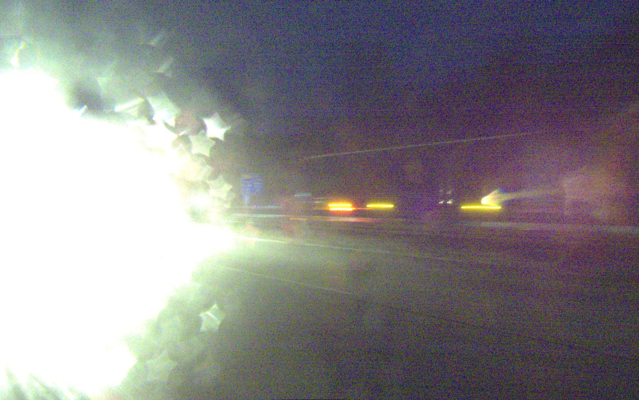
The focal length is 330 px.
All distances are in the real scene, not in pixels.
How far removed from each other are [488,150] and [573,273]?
9.39 m

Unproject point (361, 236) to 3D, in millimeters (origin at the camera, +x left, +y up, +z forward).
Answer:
(-1649, -1276, 11698)

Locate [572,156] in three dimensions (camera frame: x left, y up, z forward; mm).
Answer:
(-10391, 1666, 13356)

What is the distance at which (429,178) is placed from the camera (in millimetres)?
17129

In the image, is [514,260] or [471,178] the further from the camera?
[471,178]

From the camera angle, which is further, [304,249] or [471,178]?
[471,178]

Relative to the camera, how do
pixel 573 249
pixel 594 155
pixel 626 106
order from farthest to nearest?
pixel 626 106 > pixel 594 155 > pixel 573 249

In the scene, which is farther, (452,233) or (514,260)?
(452,233)

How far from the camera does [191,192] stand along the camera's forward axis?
189 ft

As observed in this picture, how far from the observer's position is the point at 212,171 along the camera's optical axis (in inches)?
2153

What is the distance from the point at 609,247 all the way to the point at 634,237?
2.55 feet

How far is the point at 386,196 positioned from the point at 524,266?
36.9ft

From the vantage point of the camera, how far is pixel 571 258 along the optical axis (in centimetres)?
749

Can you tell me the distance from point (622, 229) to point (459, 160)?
9.25 metres

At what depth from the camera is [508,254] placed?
8186 mm

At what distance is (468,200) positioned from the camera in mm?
15885

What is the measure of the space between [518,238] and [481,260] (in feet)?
3.43

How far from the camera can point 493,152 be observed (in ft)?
50.0

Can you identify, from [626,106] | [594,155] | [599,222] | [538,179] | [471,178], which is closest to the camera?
[599,222]

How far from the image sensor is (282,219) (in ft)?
44.7

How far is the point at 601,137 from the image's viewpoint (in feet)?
42.1

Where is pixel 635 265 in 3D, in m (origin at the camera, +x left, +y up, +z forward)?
(-6.46, -1.31, 6.69)

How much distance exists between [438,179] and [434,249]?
842 centimetres
